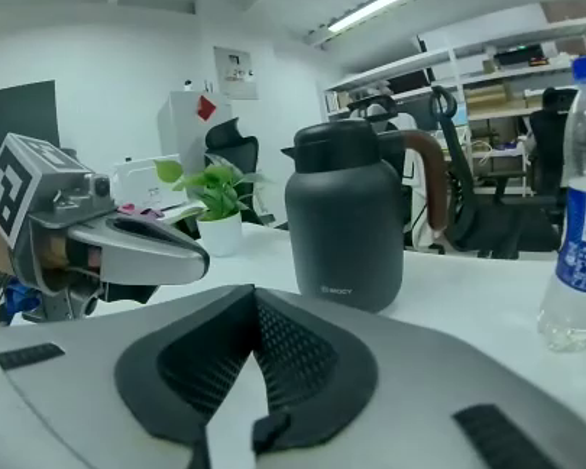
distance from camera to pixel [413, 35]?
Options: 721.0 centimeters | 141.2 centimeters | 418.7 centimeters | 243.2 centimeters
243.2 centimeters

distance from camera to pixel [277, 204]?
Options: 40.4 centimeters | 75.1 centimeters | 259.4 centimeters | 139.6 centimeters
259.4 centimeters

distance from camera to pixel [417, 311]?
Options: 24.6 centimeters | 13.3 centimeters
24.6 centimeters

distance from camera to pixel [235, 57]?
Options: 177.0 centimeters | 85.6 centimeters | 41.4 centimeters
177.0 centimeters

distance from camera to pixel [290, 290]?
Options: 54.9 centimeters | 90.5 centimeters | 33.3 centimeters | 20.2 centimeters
33.3 centimeters

